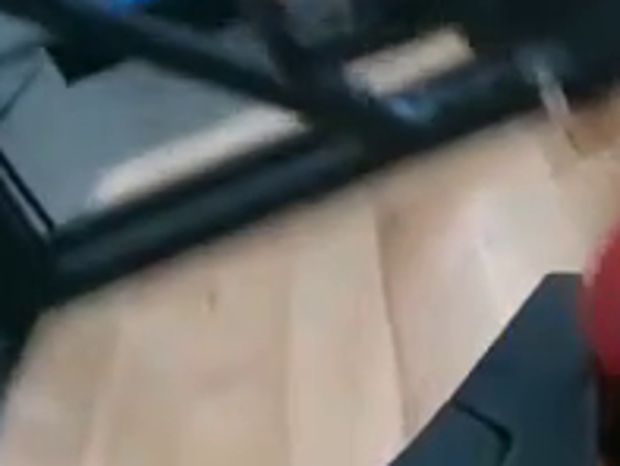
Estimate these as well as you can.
Measured in 3D, the distance from point (382, 341) to point (306, 124) is 224 mm.
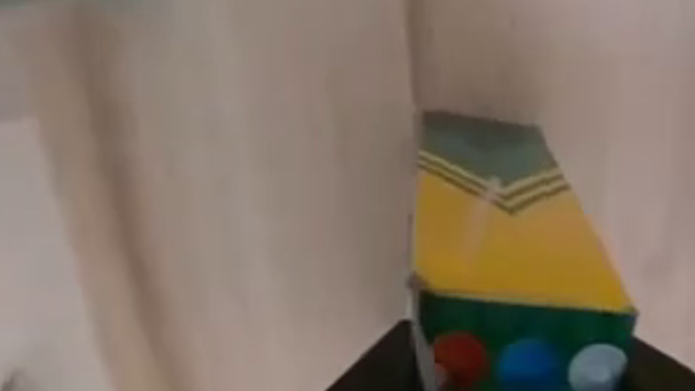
Measured in 3D, the distance from point (396, 54) to point (270, 110) is 34 mm.
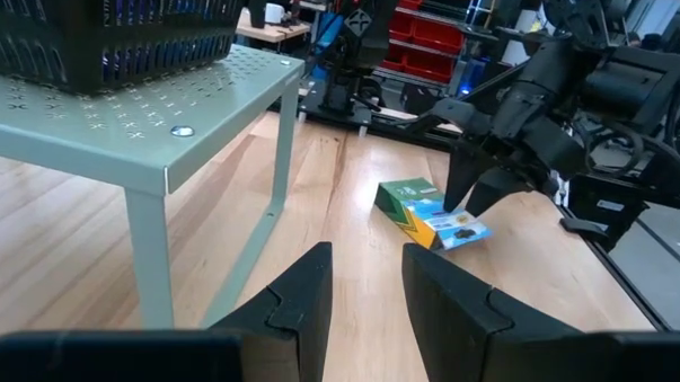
Measured in 3D, the distance from point (676, 261) to point (535, 113) is 2519 mm.
